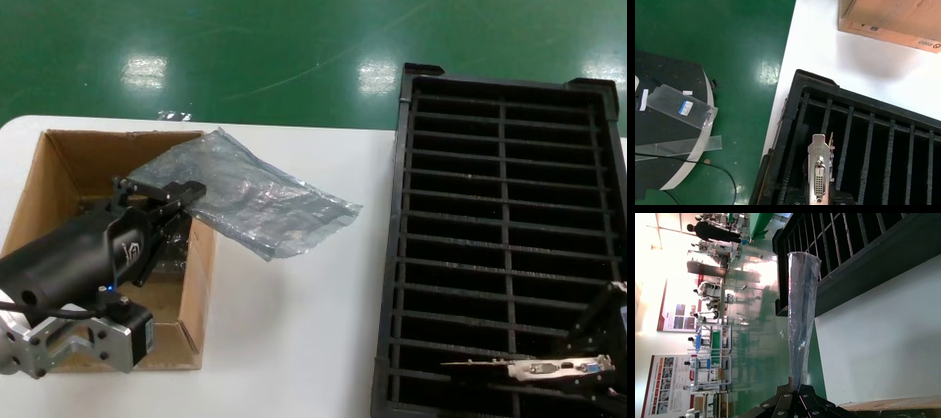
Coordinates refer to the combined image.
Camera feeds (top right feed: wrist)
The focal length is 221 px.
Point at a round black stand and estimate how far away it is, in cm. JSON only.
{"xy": [664, 133], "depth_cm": 82.7}
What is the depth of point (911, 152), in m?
0.38
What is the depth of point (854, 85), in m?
0.55
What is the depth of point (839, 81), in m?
0.54
